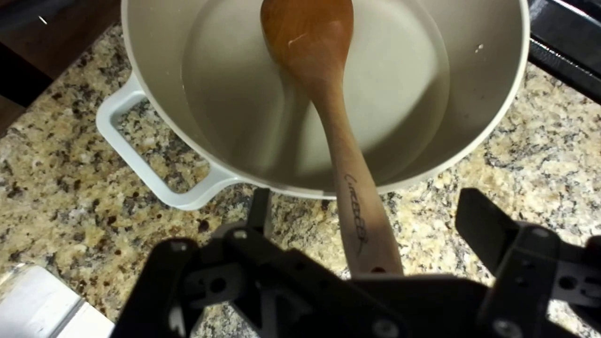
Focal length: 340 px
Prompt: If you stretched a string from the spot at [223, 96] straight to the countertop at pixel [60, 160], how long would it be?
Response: 14.5 centimetres.

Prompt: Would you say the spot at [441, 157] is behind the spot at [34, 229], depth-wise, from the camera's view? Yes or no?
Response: No.

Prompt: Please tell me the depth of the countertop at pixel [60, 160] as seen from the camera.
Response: 28.8 centimetres.

